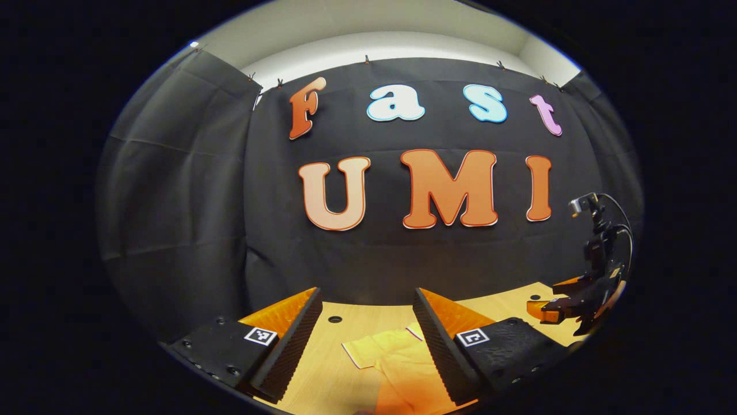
depth of the surface at (321, 86)
Use centimeters. No need to be exact. Reply in plain English.
Answer:
The camera is separated from the surface at (321, 86) by 79cm.
At what distance from the camera does the surface at (432, 78) appear? Use centimeters. No need to be exact. Reply in plain English.
Answer:
The picture puts the surface at (432, 78) at a depth of 65cm.
Does the surface at (326, 310) fall at a range of less than 100cm from the camera?
Answer:
yes
Give me the depth of the surface at (361, 179). Use centimeters. No need to be exact. Reply in plain English.
Answer:
The surface at (361, 179) is at a depth of 76cm.
Depth estimate for the surface at (263, 249), please. Use centimeters. No need to be exact. Reply in plain English.
Answer:
From where the picture was taken, the surface at (263, 249) is about 77cm away.
What's the camera depth reading for the surface at (394, 128)? Use centimeters. No need to be exact. Reply in plain English.
Answer:
The surface at (394, 128) is at a depth of 73cm.
Need depth of the surface at (409, 187) from the camera. Use centimeters. No need to be exact. Reply in plain English.
Answer:
The depth at the surface at (409, 187) is 72cm.
Estimate the real-world distance between the surface at (409, 187) and the surface at (321, 86). Use centimeters. No need to be exact. Reply in plain English.
Answer:
The actual distance between the surface at (409, 187) and the surface at (321, 86) is close to 81cm.
